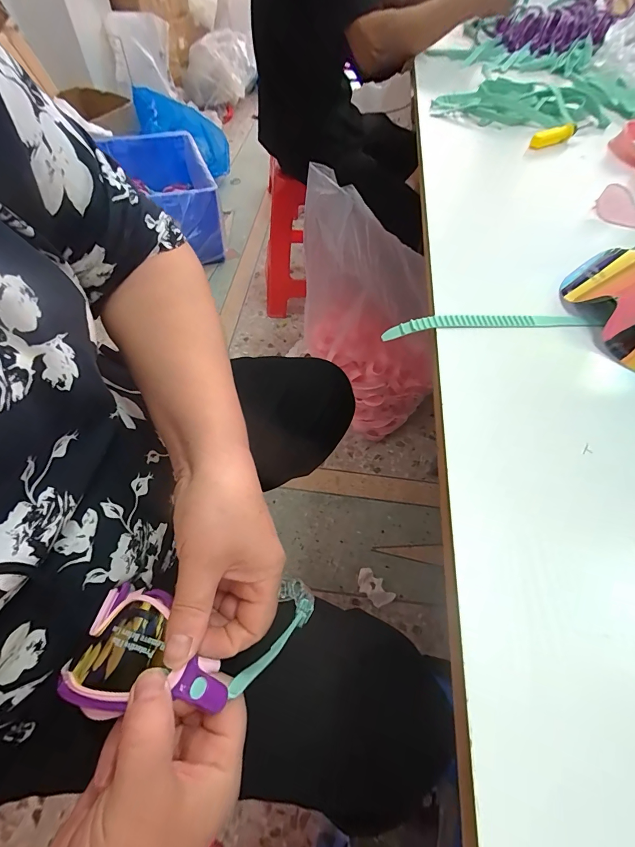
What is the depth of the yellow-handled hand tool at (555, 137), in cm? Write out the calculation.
Opposite edges: (529, 142), (576, 130)
Physical span across the line of sight: about 7.2 cm
Span in the image = sqrt((576 - 529)^2 + (142 - 130)^2) = 49 px
Focal length: about 360 px
Depth = focal length * physical span / span in the image = 360 * 7.2 / 49 = 52.9 cm
